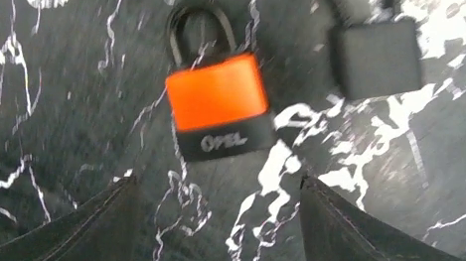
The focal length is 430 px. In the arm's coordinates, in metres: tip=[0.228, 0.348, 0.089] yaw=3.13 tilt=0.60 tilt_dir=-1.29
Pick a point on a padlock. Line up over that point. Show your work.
Padlock: pixel (215, 86)
Spot straight below the gripper: (224, 138)
Error right in the picture ≈ -0.004 m
Error up in the picture ≈ 0.023 m
Picture right, in the arm's axes = (cos(yaw), sin(yaw)) = (cos(3.13), sin(3.13)) = (-1.000, 0.012)
Picture up, in the arm's axes = (-sin(yaw), cos(yaw)) = (-0.012, -1.000)
Move = error right · picture right + error up · picture up = -0.004 · (-1.000, 0.012) + 0.023 · (-0.012, -1.000) = (0.004, -0.023) m
New position = tip + move = (0.228, 0.348) + (0.004, -0.023) = (0.232, 0.325) m
Distance to move = √(0.004² + (-0.023)²) = 0.023 m
Lined up already (within 0.02 m)? 0.023 ≥ 0.02, so no
